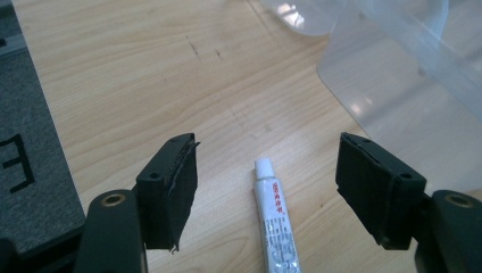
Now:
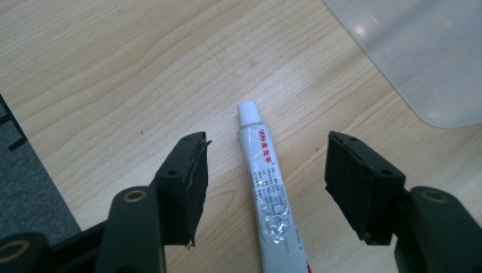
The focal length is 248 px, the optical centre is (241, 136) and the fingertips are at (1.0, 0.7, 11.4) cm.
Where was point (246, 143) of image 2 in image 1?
[260, 193]
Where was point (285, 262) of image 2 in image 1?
out of view
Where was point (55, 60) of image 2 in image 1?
[107, 112]
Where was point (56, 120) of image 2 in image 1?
[98, 160]
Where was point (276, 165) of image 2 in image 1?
[286, 215]
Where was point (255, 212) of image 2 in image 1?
[265, 259]
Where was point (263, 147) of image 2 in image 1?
[275, 198]
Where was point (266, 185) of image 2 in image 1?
[277, 233]
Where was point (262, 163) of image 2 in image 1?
[274, 212]
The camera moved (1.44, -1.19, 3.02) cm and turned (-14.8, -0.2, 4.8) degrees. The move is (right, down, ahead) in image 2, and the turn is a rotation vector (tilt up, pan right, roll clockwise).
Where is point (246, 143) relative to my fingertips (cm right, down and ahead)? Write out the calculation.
Match in image 1: (260, 193)
Lens distortion: small
Corrected for the turn = (260, 193) rotated by (14.8, 0.2, -4.8) degrees = (262, 126)
Disparity in y = 126 − 143 = -17 px
Pixels from centre = 126 − 136 = -10 px
Depth = (focal length × move down − pixels from centre × move ahead) ÷ disparity = (248 × (-1.19) − (-10) × 3.02) ÷ (-17) = (-295.12 − (-30.2)) ÷ (-17) = -264.92 ÷ (-17) = 15.6 cm
Right of the camera = (x − centre x) × depth ÷ focal length = (246 − 241) × 15.6 ÷ 248 = 0.3 cm
Down from the camera = (y − centre y) × depth ÷ focal length = (143 − 136) × 15.6 ÷ 248 = 0.4 cm
Offset = (right, down, depth) − fingertips = (0.3, 0.4, 15.6) − (1.0, 0.7, 11.4) = (-0.7, -0.3, 4.2) cm
Between the fingers? no
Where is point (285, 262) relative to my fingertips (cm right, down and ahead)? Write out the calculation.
Match in image 1: out of view, so can't triangulate
Estimated depth ≈ 14.4 cm
Right of the camera = (x − centre x) × depth ÷ focal length = (285 − 241) × 14.4 ÷ 248 = 2.6 cm
Down from the camera = (y − centre y) × depth ÷ focal length = (262 − 136) × 14.4 ÷ 248 = 7.3 cm
Offset = (right, down, depth) − fingertips = (2.6, 7.3, 14.4) − (1.0, 0.7, 11.4) = (1.6, 6.6, 3.0) cm
Between the fingers? no
